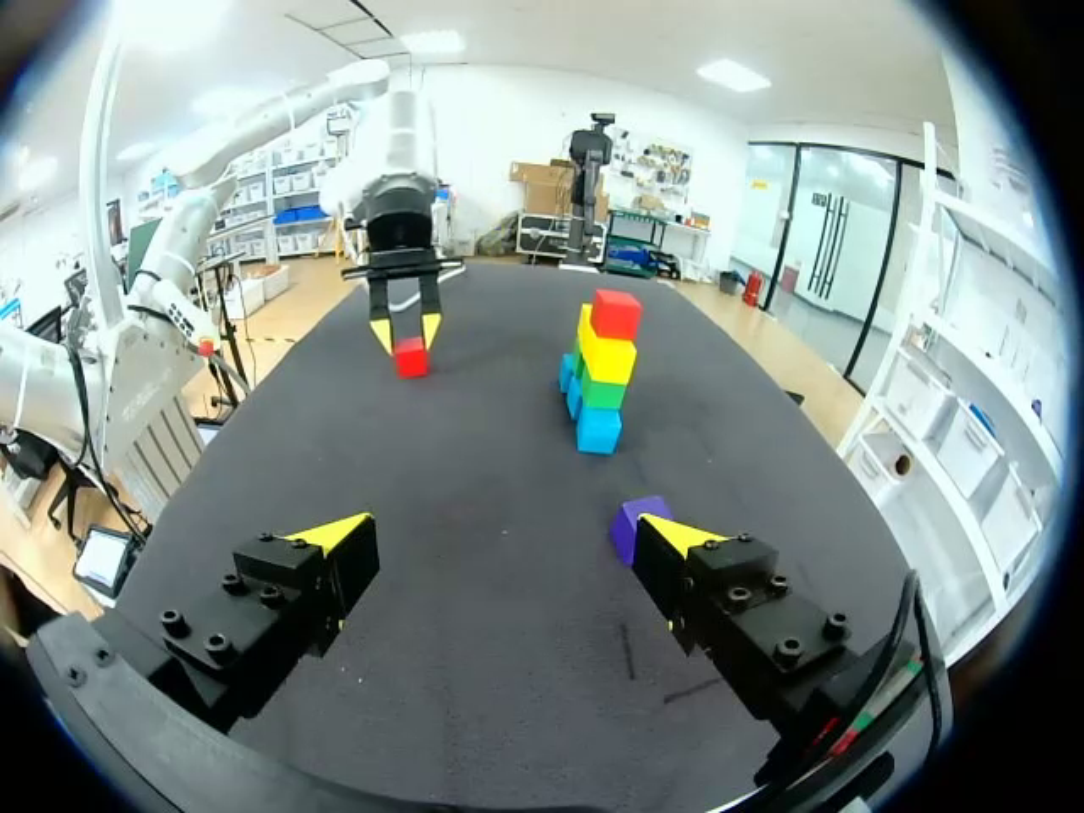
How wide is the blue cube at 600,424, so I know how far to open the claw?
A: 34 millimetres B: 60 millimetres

A

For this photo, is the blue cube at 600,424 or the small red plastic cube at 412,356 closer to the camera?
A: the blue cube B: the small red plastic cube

A

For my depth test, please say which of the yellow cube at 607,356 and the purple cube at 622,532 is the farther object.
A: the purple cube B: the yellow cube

B

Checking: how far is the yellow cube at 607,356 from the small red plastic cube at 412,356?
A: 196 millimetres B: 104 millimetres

A

